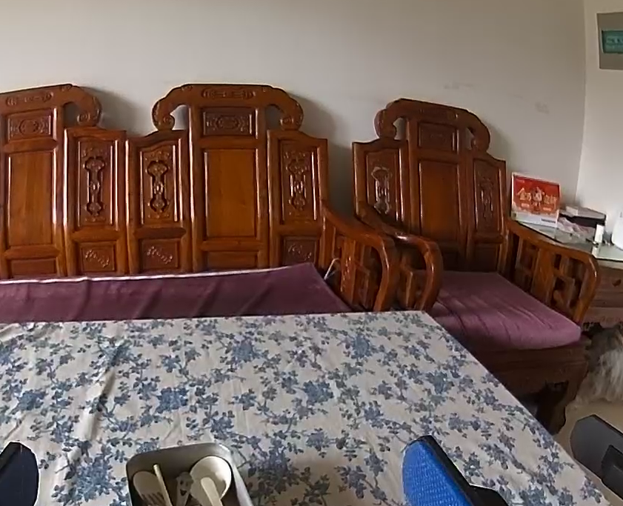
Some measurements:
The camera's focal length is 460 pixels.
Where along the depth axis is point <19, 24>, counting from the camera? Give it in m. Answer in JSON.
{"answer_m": 1.26}
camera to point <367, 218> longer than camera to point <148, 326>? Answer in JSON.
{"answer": true}
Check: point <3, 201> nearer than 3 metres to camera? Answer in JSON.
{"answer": true}
